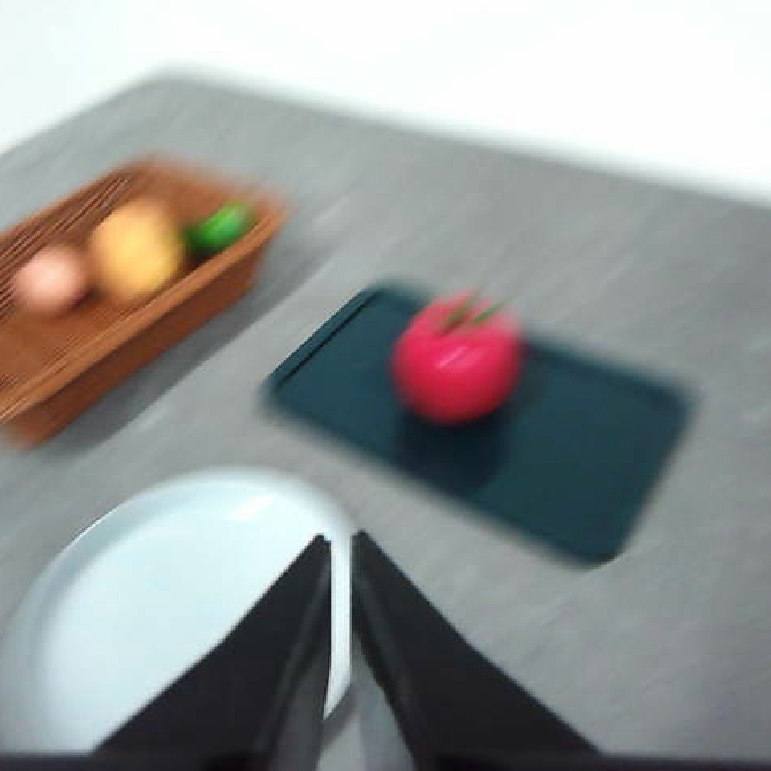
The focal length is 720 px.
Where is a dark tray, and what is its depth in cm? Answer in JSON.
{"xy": [561, 465], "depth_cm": 46.0}
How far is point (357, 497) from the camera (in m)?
0.459
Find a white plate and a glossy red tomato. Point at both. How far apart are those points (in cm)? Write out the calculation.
White plate: pixel (151, 587), depth ~ 41.7 cm
Glossy red tomato: pixel (458, 354), depth ~ 44.8 cm
Offset in the image plane ~ 22.6 cm
Depth offset = 44.8 - 41.7 = 3.1 cm
Distance = sqrt(offset in the image plane**2 + depth offset**2) = sqrt(22.6**2 + 3.1**2) = 22.8 cm
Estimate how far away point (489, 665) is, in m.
0.081
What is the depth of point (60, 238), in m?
0.627
